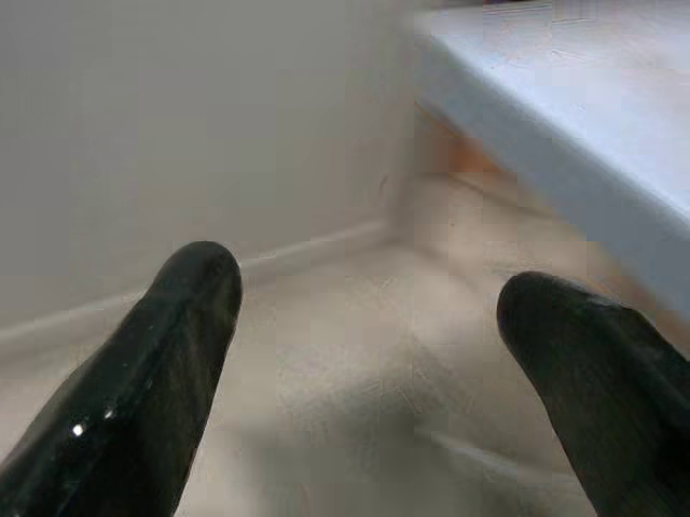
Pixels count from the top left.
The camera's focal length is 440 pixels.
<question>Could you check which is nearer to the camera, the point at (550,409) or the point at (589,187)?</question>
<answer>The point at (550,409)</answer>
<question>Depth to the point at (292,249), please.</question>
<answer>37 inches</answer>
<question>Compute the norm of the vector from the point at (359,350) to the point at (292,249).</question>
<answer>11 inches</answer>
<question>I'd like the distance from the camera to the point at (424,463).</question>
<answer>33 inches</answer>
